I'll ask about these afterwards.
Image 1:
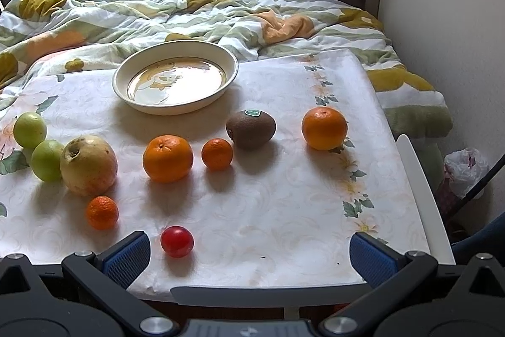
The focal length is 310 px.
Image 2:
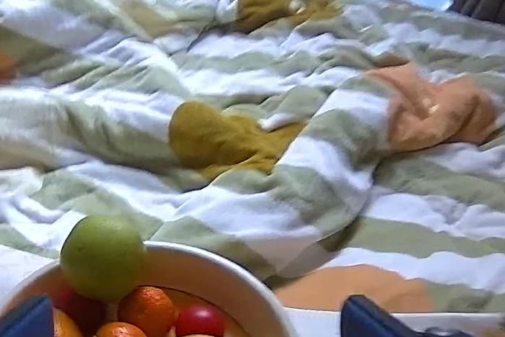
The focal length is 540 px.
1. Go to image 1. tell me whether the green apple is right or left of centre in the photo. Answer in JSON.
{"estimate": "left"}
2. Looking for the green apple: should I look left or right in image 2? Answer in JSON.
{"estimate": "left"}
